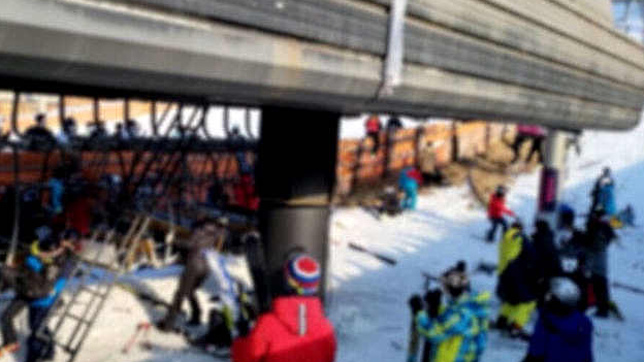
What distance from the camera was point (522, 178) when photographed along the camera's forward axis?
66.8ft

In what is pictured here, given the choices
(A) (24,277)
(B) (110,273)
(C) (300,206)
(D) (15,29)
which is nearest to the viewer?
(D) (15,29)

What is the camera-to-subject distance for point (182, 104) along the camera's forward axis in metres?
3.73

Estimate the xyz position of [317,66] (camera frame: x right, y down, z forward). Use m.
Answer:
(-0.02, -0.47, 2.47)

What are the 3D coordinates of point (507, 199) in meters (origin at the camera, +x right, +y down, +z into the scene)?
(5.32, 0.53, 17.97)

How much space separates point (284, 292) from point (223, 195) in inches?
219

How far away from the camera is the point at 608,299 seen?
9.18m

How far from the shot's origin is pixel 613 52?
5926 mm

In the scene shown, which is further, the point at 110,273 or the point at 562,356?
the point at 110,273

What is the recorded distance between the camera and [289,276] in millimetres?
3418

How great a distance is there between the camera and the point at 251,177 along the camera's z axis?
984 centimetres

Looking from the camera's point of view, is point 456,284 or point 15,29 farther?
point 456,284

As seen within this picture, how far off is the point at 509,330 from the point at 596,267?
6.32 feet

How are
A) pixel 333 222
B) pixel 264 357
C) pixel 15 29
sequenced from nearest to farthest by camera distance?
pixel 15 29, pixel 264 357, pixel 333 222

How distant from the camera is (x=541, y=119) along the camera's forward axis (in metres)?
4.76

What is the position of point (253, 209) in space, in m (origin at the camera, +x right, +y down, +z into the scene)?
(-1.16, 0.48, 9.99)

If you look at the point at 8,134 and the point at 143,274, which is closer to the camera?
the point at 8,134

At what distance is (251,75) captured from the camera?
2230mm

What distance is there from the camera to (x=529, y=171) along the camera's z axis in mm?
21088

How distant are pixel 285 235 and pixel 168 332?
4058mm

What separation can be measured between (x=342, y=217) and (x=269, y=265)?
10581 mm

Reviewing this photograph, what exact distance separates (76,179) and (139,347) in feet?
8.96

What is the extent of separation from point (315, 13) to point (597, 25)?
4047 millimetres
